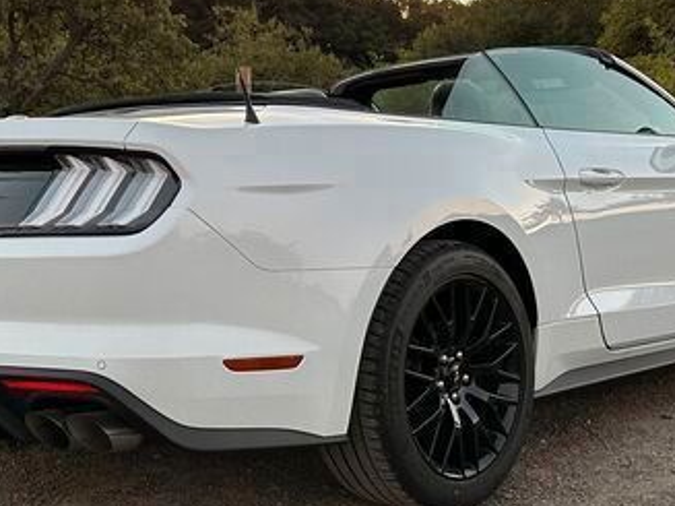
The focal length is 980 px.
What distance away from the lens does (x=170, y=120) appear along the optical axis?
2.39 metres

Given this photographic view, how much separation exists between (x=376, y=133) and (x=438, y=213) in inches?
11.1

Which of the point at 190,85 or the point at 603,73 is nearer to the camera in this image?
the point at 603,73

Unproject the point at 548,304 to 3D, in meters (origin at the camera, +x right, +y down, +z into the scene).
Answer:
(0.65, 0.15, 3.05)

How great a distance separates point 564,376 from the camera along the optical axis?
3148 millimetres

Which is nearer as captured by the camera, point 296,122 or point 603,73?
point 296,122

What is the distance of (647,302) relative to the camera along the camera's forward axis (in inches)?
135

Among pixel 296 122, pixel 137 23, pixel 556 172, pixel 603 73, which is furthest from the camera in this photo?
pixel 137 23

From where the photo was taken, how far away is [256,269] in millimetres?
2325

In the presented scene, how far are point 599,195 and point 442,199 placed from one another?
2.61ft

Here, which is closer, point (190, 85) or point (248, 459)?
point (248, 459)

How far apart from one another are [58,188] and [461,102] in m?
1.46

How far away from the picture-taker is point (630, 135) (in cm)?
359

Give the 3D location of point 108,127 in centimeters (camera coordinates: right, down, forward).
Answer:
(-56, -31, 237)

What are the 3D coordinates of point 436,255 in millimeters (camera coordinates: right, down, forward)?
(269, 2, 2684)

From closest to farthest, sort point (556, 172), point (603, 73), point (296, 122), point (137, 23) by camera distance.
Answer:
point (296, 122)
point (556, 172)
point (603, 73)
point (137, 23)

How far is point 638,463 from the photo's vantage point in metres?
3.25

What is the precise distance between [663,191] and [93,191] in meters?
2.14

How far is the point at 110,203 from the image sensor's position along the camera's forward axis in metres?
2.31

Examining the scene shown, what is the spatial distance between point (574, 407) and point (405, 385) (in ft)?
4.86

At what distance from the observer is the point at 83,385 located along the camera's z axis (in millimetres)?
2199

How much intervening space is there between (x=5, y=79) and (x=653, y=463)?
77.1 feet

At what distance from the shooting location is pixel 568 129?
3377mm
